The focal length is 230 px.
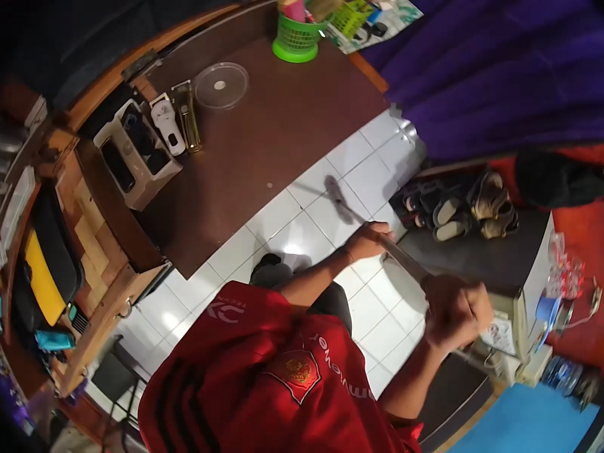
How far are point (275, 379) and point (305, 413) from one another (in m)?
0.043

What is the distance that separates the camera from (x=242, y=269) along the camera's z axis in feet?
4.067

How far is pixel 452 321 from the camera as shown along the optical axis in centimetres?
16.7

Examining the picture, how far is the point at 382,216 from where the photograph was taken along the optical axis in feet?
4.546

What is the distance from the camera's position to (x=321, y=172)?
1.316m

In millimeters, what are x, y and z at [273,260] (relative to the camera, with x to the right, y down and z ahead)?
(-154, 185, 1245)

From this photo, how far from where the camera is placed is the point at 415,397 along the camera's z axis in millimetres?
241

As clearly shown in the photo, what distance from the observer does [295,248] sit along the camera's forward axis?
1278 mm

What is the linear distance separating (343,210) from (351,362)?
1006 mm

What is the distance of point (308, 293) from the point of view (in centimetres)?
40.6

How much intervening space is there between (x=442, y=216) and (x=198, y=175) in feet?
3.120

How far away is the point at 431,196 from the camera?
1011 mm

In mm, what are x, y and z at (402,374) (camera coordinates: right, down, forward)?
(143, 216, 264)

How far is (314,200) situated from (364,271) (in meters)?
0.523

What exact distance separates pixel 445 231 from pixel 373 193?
0.547 metres

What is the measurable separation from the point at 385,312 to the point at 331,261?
3.685ft

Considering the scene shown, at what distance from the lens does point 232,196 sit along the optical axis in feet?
1.520

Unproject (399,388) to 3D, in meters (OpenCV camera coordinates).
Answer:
(0.139, 0.240, 0.258)
